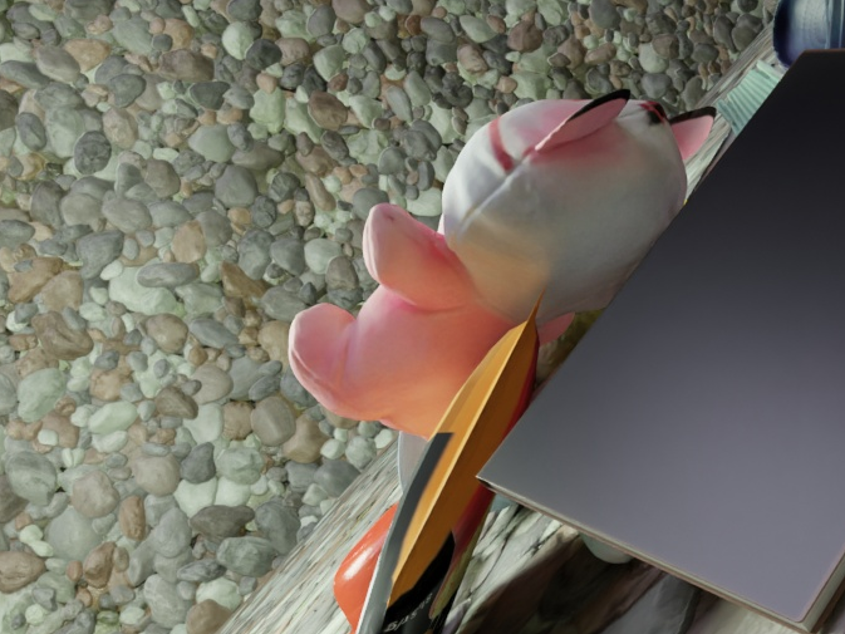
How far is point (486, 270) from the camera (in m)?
0.488
